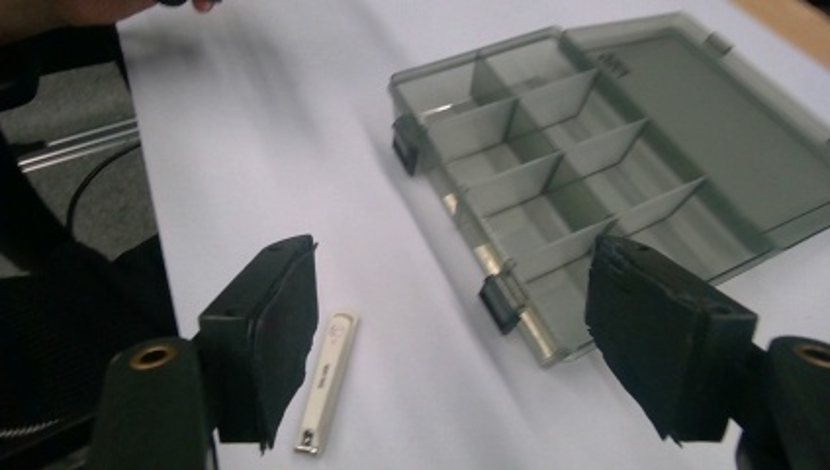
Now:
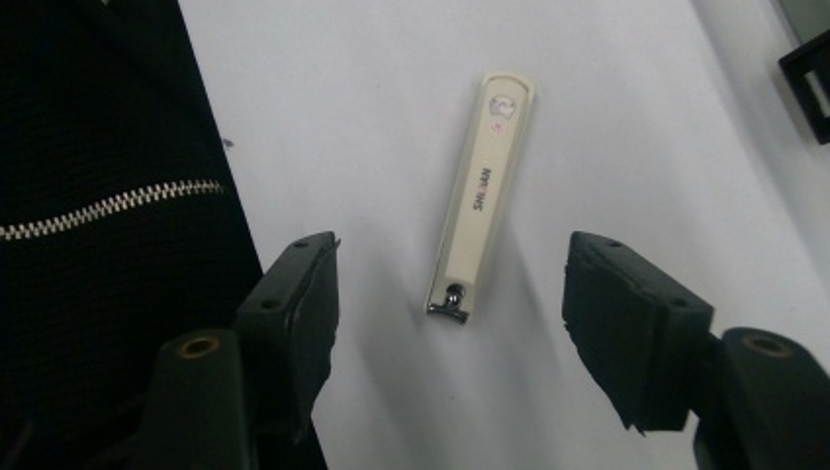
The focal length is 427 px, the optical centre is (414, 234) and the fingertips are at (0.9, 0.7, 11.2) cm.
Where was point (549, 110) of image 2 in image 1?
[368, 326]
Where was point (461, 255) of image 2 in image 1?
[310, 413]
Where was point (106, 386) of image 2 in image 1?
out of view
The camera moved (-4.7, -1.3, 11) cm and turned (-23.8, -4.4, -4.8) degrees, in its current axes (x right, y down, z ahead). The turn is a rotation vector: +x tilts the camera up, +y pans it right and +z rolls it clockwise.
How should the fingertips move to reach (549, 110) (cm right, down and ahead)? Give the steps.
Match in image 1: (368, 326)
Lens distortion: small
Without the rotation = (368, 326) rotated by (23.8, 4.4, 4.8) degrees = (401, 143)
Disparity in x = 401 − 549 = -148 px
Pixels from centre = 401 − 414 = -13 px
Depth = (focal length × move right − pixels from centre × move ahead) ÷ disparity = (427 × (-4.7) − (-13) × 11) ÷ (-148) = (-2006.9 − (-143)) ÷ (-148) = -1863.9 ÷ (-148) = 12.6 cm
Right of the camera = (x − centre x) × depth ÷ focal length = (549 − 414) × 12.6 ÷ 427 = 4.0 cm
Down from the camera = (y − centre y) × depth ÷ focal length = (110 − 234) × 12.6 ÷ 427 = -3.7 cm
Offset = (right, down, depth) − fingertips = (4.0, -3.7, 12.6) − (0.9, 0.7, 11.2) = (3.1, -4.4, 1.4) cm
Would the fingertips close on that exact spot? no
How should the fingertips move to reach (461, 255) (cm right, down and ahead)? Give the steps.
Match in image 1: (310, 413)
Lens distortion: small
Without the rotation = (310, 413) rotated by (23.8, 4.4, 4.8) degrees = (345, 218)
Disparity in x = 345 − 461 = -116 px
Pixels from centre = 345 − 414 = -69 px
Depth = (focal length × move right − pixels from centre × move ahead) ÷ disparity = (427 × (-4.7) − (-69) × 11) ÷ (-116) = (-2006.9 − (-759)) ÷ (-116) = -1247.9 ÷ (-116) = 10.8 cm
Right of the camera = (x − centre x) × depth ÷ focal length = (461 − 414) × 10.8 ÷ 427 = 1.2 cm
Down from the camera = (y − centre y) × depth ÷ focal length = (255 − 234) × 10.8 ÷ 427 = 0.5 cm
Offset = (right, down, depth) − fingertips = (1.2, 0.5, 10.8) − (0.9, 0.7, 11.2) = (0.3, -0.2, -0.4) cm
Would the fingertips close on that exact spot? yes
